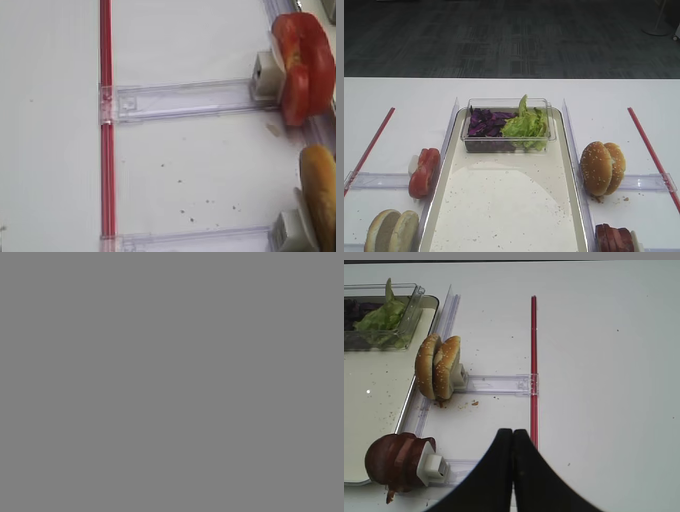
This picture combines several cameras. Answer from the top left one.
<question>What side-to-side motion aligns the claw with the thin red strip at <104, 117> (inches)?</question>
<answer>1.9 in to the left</answer>
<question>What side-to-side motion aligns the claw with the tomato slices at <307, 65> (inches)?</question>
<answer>4.2 in to the right</answer>
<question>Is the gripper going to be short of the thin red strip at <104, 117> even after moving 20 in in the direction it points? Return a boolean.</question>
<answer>false</answer>
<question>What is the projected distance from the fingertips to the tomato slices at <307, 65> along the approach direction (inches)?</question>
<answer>9.4 in</answer>
